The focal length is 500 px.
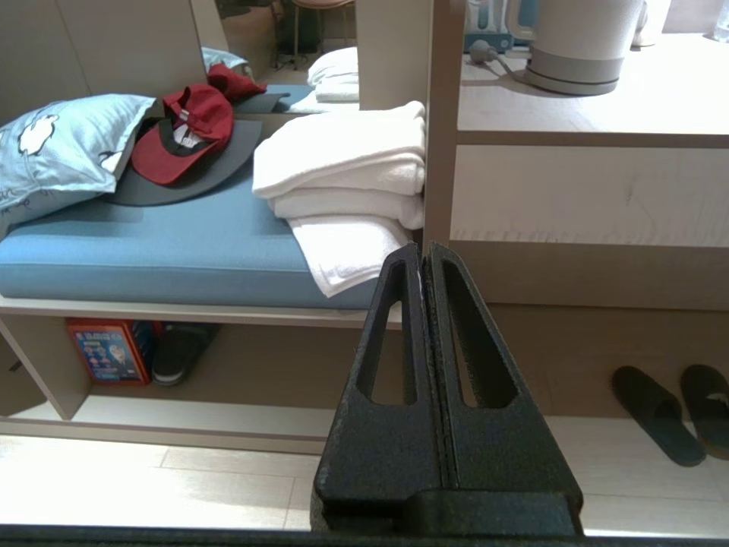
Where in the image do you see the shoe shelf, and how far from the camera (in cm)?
[141,411], 114.5 cm

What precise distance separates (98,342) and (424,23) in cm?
96.5

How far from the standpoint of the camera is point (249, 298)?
0.864 metres

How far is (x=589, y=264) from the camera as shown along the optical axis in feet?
4.388

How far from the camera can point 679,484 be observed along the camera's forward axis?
40.06 inches

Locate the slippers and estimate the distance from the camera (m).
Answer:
(673, 414), 1.116 m

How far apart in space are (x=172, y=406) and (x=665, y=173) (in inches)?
42.21

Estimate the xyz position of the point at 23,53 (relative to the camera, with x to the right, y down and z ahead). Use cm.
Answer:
(-75.1, -48.5, 111.5)

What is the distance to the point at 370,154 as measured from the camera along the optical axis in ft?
2.706

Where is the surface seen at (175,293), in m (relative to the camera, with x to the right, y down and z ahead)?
(-0.330, 0.035, 0.877)

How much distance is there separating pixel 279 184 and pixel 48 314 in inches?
19.29

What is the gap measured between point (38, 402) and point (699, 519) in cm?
147.5

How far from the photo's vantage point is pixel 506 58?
2.709 feet

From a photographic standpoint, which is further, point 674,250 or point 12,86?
point 674,250

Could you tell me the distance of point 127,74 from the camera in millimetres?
1119

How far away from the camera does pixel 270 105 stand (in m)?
1.220

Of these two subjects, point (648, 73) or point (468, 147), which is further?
point (648, 73)

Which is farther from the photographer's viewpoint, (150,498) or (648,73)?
(150,498)

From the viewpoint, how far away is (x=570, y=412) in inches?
45.87
